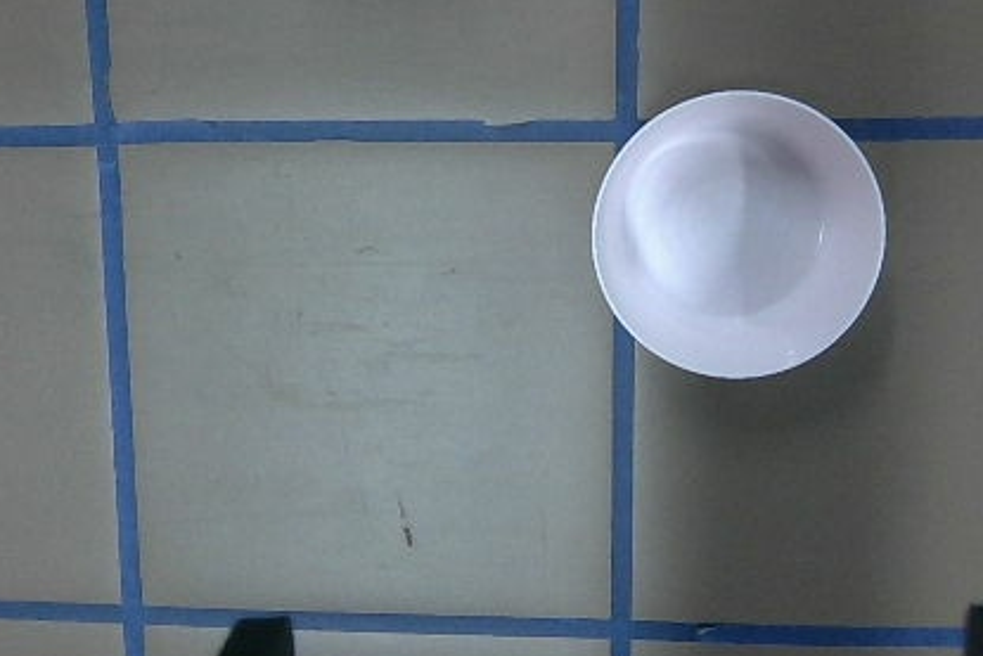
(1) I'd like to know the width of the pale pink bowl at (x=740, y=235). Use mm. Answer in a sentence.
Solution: For the pale pink bowl at (x=740, y=235), the width is 119 millimeters.
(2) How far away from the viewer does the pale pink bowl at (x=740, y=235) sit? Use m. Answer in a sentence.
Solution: The z-distance from the camera to the pale pink bowl at (x=740, y=235) is 0.490 meters.
